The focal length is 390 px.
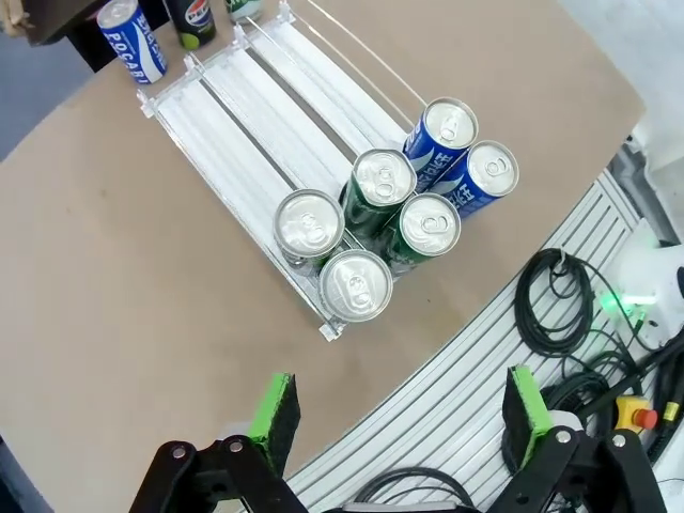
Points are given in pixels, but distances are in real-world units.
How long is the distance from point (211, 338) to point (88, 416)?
202 millimetres

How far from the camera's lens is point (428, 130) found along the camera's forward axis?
0.312 metres

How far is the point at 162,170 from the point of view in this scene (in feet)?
1.403

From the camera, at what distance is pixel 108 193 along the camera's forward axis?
1.370 feet

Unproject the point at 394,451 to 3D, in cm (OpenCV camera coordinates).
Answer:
(8.3, 29.9, 55.1)

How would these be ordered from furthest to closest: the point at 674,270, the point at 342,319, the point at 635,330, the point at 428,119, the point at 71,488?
the point at 635,330
the point at 674,270
the point at 71,488
the point at 428,119
the point at 342,319

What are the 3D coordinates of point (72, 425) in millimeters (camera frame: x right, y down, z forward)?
(-343, 211, 375)

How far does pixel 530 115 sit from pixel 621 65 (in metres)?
1.488

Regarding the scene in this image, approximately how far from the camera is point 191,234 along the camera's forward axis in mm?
421

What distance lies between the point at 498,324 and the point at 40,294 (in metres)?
0.682

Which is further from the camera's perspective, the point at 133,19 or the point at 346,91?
the point at 346,91

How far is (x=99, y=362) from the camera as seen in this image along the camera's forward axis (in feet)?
1.282

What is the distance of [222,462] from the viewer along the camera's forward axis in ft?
0.308

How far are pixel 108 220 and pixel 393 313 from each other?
362 mm

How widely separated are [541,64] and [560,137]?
13.3cm

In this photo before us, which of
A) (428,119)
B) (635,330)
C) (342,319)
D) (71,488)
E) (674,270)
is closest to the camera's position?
(342,319)

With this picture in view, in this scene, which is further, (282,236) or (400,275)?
(400,275)

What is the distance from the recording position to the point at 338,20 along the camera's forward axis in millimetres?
479

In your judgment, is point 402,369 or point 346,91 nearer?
point 402,369

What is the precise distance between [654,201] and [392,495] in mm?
1974

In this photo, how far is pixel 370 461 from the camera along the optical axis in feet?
1.788

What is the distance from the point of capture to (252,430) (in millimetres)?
109

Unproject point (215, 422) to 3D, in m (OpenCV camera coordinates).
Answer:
(-0.143, 0.183, 0.396)
